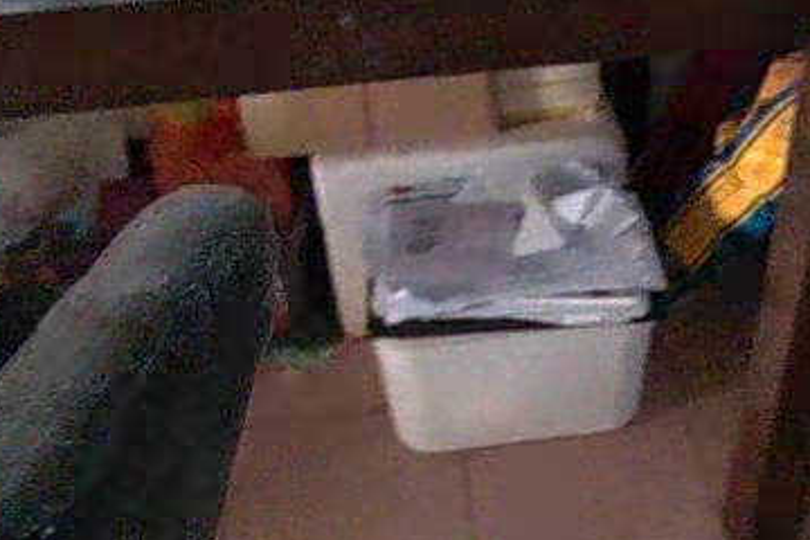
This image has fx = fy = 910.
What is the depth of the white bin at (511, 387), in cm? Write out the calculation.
Real span ≈ 29.1 cm
Edge pixels: (388, 395), (642, 380)
Apparent span = √((642 − 388)² + (395 − 380)²) = 254 px
Distance from the camera = focal length × real span / apparent span = 910 × 29.1 / 254 = 104.3 cm
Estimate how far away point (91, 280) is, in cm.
8.0
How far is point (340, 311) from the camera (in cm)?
124.0
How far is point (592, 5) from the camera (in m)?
0.54
